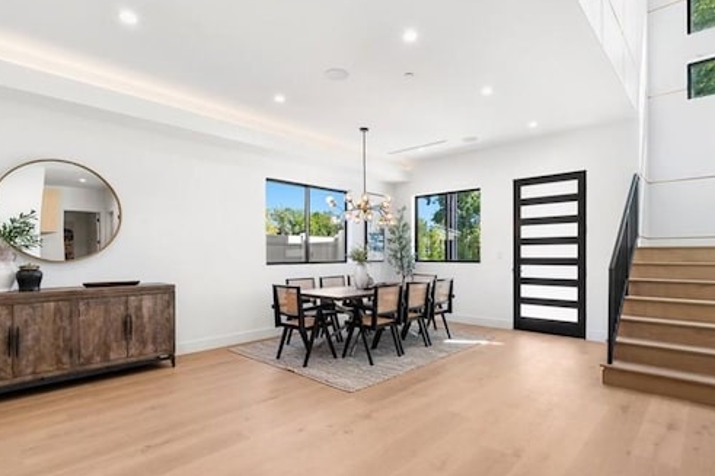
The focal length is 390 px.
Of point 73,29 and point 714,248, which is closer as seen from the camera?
point 73,29

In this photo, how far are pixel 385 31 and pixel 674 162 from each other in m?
4.91

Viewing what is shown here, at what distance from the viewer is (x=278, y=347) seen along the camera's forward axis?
510cm

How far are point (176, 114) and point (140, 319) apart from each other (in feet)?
7.68

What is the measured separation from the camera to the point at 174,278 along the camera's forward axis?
199 inches

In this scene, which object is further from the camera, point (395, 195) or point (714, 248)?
point (395, 195)

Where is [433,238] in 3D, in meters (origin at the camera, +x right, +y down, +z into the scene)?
(1.50, 0.01, 7.60)

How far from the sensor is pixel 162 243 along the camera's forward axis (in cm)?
497

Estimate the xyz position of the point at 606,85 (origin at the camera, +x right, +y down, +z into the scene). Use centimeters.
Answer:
(267, -163, 413)

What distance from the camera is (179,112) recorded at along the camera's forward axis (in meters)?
4.75

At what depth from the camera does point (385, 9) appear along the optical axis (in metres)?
2.95

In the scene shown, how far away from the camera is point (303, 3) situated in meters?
2.93

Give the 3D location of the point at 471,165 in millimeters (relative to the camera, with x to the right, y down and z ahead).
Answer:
(2038, -1279, 6938)

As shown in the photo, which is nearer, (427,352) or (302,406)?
(302,406)

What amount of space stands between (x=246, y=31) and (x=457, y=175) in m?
4.72

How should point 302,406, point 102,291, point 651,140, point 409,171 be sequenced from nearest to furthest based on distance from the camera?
point 302,406
point 102,291
point 651,140
point 409,171

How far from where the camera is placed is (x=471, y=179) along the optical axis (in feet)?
22.7

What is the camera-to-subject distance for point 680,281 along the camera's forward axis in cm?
396

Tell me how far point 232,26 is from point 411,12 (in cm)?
142

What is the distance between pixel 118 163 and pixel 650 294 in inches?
241

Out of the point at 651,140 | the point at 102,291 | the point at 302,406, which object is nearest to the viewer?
the point at 302,406

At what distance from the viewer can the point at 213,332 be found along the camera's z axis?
5.35 meters

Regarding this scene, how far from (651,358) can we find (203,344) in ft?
16.6
